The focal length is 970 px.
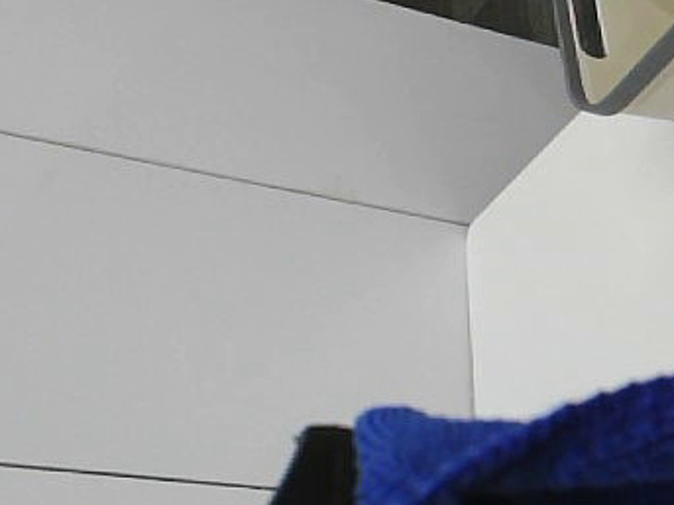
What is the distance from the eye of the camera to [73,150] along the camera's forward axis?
118.3cm

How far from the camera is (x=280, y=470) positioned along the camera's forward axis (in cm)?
108.4

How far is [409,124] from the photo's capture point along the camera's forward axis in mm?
1401

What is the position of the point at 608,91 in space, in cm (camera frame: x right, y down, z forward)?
(21.0, -12.5, 74.8)

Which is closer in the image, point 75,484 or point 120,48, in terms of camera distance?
point 75,484

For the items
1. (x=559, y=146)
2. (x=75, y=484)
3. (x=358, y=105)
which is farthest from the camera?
(x=358, y=105)

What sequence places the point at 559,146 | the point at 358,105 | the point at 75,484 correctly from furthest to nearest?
the point at 358,105
the point at 559,146
the point at 75,484

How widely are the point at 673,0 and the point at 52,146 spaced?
28.48 inches

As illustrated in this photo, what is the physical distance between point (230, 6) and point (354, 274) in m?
0.441

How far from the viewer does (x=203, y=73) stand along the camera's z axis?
4.291 feet

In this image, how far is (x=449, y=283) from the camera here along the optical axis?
1292mm

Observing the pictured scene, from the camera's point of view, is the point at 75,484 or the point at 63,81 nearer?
the point at 75,484

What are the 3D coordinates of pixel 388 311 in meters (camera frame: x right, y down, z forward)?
(0.065, 0.075, 1.235)

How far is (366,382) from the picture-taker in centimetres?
117.7

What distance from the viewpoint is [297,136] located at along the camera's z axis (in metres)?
1.316

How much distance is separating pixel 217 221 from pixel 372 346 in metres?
0.248

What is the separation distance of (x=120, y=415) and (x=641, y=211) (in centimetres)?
58.4

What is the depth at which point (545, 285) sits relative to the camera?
1.128 m

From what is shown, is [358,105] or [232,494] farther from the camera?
[358,105]

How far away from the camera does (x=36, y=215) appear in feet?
3.681

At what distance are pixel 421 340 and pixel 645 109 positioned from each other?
0.596m

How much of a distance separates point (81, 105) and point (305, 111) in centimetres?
30.3

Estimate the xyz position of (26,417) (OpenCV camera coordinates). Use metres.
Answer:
(-0.319, 0.170, 1.010)
